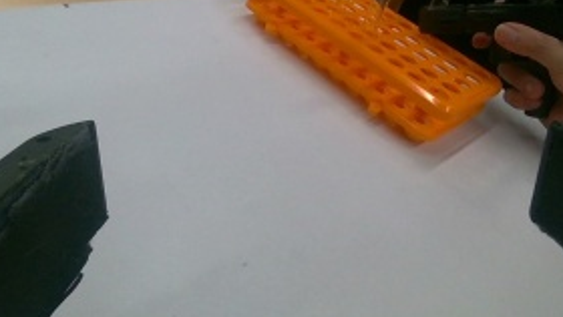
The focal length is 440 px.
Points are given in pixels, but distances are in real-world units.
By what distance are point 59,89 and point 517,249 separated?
33.5 centimetres

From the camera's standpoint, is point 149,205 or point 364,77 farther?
point 364,77

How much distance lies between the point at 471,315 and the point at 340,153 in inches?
5.37

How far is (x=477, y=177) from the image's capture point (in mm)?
366

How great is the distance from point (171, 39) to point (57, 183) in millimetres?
333

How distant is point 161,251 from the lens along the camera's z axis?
22.5cm

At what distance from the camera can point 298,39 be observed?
414mm

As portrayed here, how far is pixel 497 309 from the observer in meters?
0.267

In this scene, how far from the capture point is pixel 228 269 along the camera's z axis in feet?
0.752

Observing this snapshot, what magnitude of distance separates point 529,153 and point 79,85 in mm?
404

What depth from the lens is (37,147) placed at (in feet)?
0.248

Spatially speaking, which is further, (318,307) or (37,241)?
(318,307)

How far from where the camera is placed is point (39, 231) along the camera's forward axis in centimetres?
6.8

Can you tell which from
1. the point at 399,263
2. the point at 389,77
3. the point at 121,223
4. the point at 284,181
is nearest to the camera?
the point at 121,223

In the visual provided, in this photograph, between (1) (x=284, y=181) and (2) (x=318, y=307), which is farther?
(1) (x=284, y=181)

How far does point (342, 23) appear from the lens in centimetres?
39.9

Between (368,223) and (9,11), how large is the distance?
32.1 centimetres

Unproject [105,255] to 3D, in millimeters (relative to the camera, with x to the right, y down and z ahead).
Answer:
(-85, 47, 213)

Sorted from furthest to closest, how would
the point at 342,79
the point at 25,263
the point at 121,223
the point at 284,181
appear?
the point at 342,79 > the point at 284,181 > the point at 121,223 > the point at 25,263

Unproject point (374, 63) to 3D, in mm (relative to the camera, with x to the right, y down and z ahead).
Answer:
(78, -80, 363)

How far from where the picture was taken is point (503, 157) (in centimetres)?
40.3

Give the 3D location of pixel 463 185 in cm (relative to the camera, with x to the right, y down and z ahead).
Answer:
(14.4, 2.1, 35.2)

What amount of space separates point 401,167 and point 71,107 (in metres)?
0.242
